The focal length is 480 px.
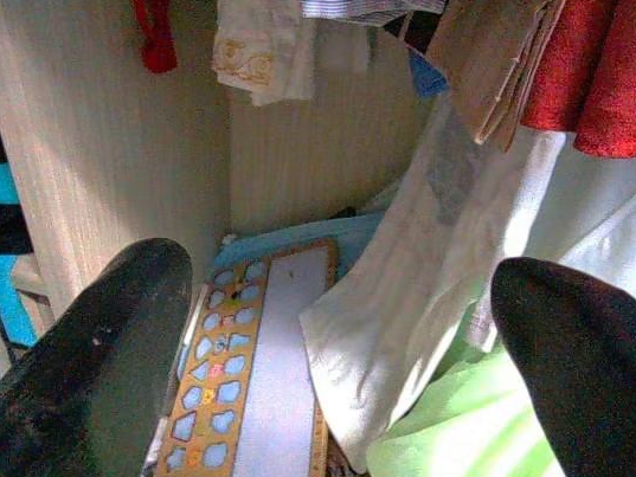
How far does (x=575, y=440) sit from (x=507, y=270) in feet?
0.11

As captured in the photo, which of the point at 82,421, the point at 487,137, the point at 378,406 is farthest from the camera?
the point at 378,406

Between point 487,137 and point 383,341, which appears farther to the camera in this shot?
point 383,341

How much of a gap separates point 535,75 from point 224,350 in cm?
53.0

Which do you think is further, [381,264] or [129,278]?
[381,264]

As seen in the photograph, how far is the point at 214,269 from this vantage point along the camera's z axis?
745 mm

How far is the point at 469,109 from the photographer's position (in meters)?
0.21

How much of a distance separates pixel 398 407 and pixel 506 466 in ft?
0.35

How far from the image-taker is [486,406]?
37.3cm

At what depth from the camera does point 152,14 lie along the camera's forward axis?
414mm

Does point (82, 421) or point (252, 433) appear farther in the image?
point (252, 433)

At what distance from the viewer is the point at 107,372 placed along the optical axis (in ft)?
0.20

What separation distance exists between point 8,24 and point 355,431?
440mm

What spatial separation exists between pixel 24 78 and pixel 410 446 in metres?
0.38

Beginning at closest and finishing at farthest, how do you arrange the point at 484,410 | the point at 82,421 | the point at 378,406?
the point at 82,421, the point at 484,410, the point at 378,406

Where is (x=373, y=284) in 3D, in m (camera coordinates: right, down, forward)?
(0.066, 0.055, 0.567)

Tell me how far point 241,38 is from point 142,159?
15.0 cm

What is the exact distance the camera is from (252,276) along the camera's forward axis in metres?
0.70

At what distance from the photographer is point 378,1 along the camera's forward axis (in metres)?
0.18

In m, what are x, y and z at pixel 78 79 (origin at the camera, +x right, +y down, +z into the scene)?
(-0.181, -0.120, 0.356)

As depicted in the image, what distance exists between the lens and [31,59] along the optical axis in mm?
309

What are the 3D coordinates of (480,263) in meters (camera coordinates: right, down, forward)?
(0.109, 0.017, 0.321)

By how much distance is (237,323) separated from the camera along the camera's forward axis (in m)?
0.64
